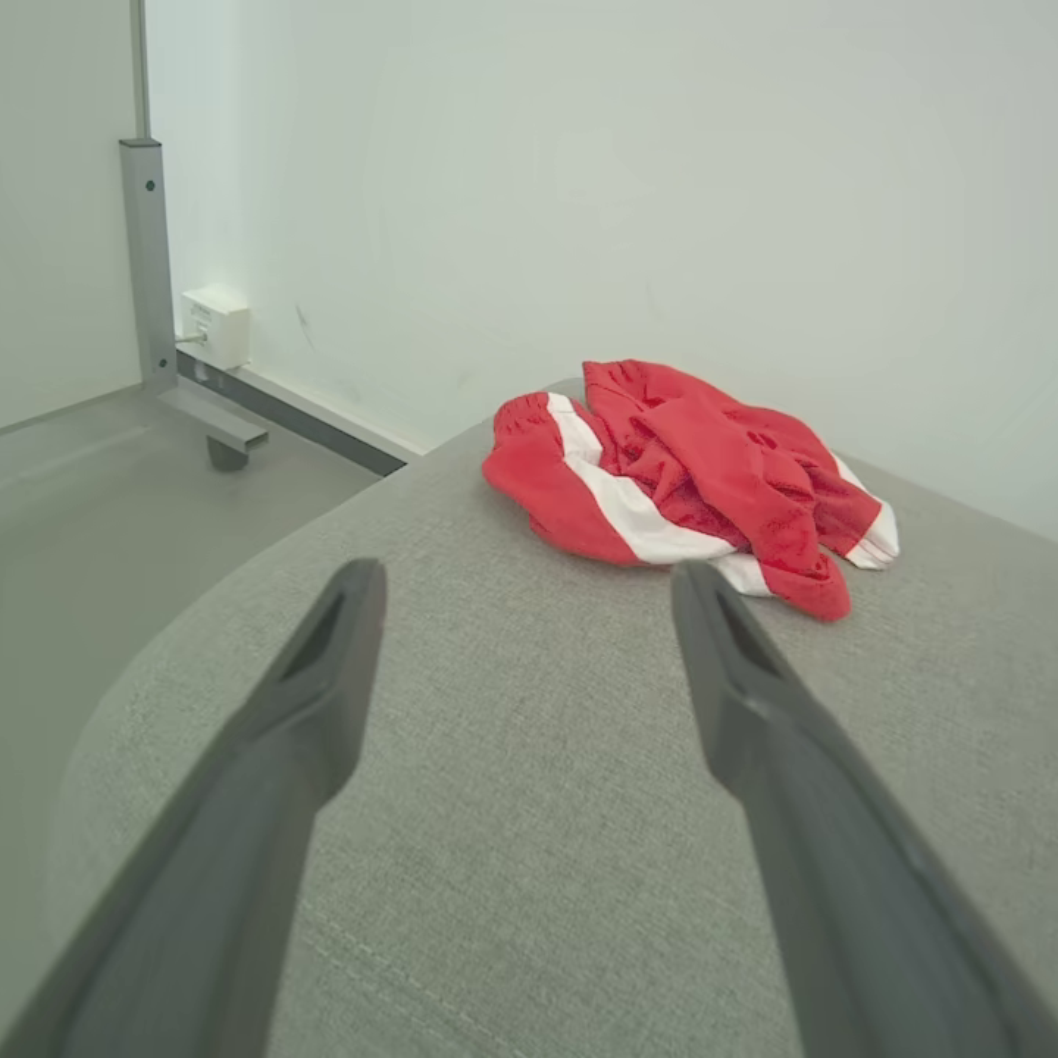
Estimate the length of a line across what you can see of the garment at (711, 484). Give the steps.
Actual size ≈ 22.7 cm
Endpoints: (494, 426), (897, 534)
Apparent size = √((897 − 494)² + (534 − 426)²) = 417 px
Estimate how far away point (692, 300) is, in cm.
70.1
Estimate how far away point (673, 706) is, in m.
0.29
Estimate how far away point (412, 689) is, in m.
0.28
